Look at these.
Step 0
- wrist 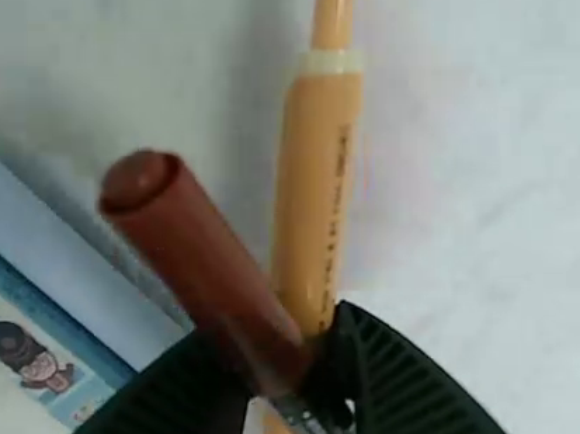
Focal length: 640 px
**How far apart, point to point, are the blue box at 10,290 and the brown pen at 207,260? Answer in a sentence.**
The estimated distance from the brown pen at 207,260 to the blue box at 10,290 is 7.4 cm.

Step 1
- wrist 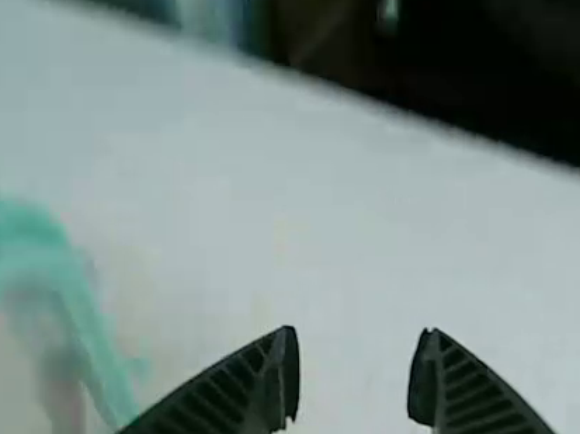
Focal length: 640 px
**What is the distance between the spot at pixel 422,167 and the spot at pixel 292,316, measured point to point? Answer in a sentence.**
The segment joining the spot at pixel 422,167 and the spot at pixel 292,316 has a length of 15.1 cm.

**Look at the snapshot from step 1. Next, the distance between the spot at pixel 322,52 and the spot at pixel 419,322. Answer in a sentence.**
The distance separating the spot at pixel 322,52 and the spot at pixel 419,322 is roughly 97.4 cm.

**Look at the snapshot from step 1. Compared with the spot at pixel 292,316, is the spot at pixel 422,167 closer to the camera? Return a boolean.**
false

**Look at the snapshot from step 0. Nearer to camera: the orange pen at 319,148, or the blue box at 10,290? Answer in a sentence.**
Looking at the orange pen at 319,148 and the blue box at 10,290, the camera sits closer to the orange pen.

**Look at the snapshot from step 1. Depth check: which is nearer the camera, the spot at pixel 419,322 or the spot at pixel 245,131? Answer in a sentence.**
Between the spot at pixel 419,322 and the spot at pixel 245,131, the lens is nearest to the spot at pixel 419,322.

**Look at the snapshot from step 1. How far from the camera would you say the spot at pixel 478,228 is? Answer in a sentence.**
From the lens, the spot at pixel 478,228 is about 42.6 cm away.

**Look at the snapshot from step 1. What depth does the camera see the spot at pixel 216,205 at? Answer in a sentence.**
From where the picture was taken, the spot at pixel 216,205 is about 44.3 cm away.

